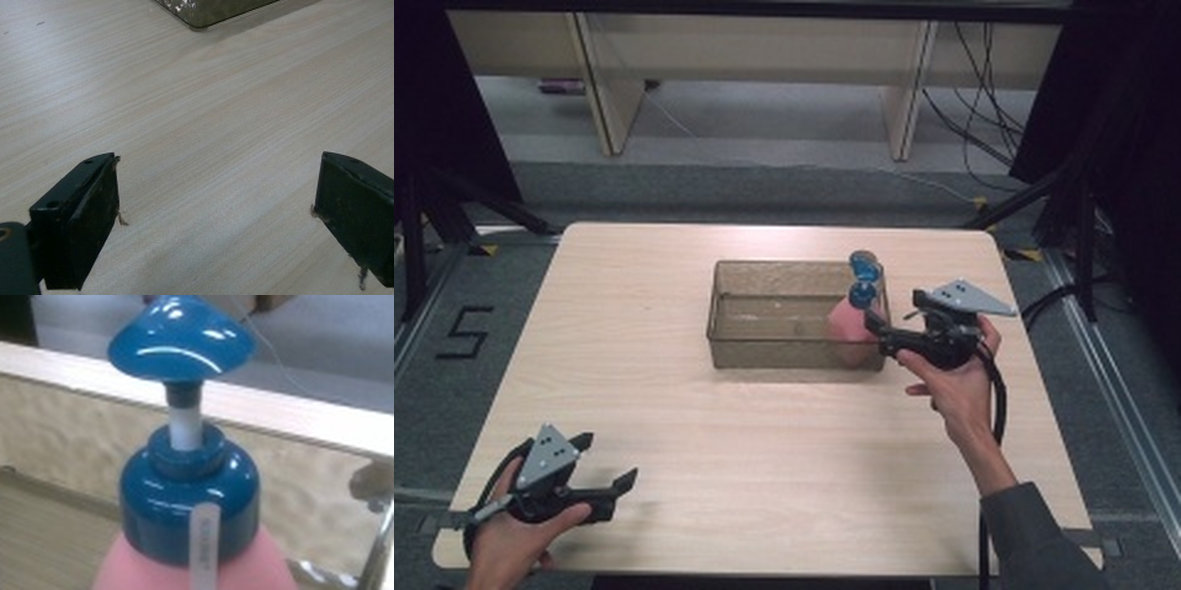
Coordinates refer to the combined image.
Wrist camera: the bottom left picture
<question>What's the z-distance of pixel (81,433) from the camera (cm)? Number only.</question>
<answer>33.1</answer>
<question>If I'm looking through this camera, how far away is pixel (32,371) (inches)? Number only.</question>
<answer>20.2</answer>
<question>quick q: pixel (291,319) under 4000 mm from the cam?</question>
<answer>Yes</answer>
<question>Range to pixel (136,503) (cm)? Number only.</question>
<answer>14.5</answer>
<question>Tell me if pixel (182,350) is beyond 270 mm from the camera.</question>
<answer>No</answer>
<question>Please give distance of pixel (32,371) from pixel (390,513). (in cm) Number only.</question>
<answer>38.0</answer>
